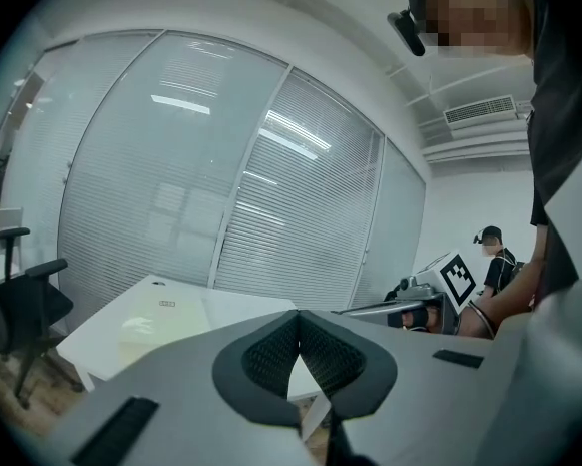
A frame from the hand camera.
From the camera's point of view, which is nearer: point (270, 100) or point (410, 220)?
Point (270, 100)

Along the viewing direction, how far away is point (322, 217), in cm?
96.3 cm

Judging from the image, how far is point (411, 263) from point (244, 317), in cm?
194.0 cm

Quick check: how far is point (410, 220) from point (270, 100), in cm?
177.4 cm

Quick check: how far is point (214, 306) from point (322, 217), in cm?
77.4 cm

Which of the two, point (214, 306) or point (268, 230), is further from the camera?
Point (268, 230)

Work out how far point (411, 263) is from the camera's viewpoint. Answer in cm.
154.0 cm

